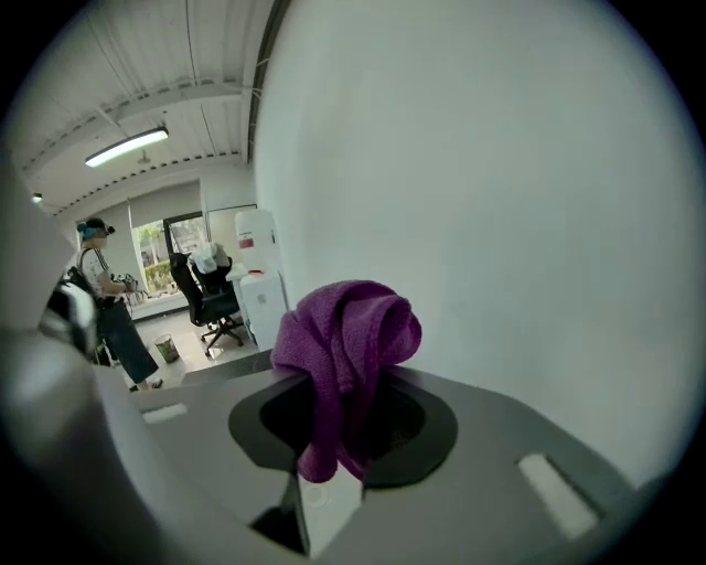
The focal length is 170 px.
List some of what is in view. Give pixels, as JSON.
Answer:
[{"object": "person", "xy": [106, 305]}]

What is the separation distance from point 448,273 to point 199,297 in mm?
2494

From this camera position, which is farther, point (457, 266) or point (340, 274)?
point (340, 274)

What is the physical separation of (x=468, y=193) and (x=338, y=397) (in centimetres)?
17.4

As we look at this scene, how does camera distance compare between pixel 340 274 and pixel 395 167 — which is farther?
pixel 340 274

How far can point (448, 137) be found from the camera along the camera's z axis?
110 millimetres

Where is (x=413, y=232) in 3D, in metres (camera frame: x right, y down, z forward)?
(0.066, -0.051, 0.172)

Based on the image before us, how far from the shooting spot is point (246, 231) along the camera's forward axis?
3.358 feet

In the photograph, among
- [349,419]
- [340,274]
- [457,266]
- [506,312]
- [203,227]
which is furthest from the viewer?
[203,227]

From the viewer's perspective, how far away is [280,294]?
3.811 feet

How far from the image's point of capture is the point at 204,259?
5.191ft

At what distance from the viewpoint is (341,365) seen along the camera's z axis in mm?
79

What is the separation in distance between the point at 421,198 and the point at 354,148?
148 mm

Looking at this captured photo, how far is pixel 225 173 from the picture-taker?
8.455 ft

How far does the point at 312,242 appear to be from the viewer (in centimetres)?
44.4

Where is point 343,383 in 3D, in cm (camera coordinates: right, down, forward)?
(-0.4, 5.2, 7.6)

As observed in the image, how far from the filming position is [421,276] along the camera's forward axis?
17.5cm

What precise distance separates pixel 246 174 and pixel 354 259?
3.93m
